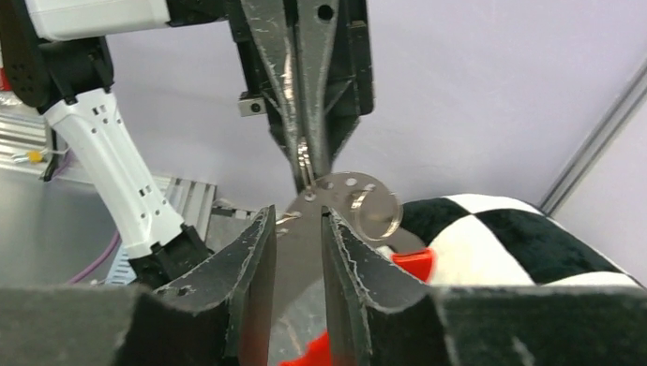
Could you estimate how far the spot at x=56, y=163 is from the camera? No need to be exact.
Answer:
~714 mm
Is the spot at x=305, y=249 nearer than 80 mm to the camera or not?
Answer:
nope
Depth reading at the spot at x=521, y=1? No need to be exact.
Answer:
~669 mm
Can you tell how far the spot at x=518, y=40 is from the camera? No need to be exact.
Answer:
~707 mm
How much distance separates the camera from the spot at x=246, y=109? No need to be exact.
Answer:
~235 mm
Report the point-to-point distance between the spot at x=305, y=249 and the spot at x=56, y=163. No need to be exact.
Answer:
~735 mm
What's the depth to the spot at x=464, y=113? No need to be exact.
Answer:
~784 mm
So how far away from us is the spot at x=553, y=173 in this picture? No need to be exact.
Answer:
~891 mm
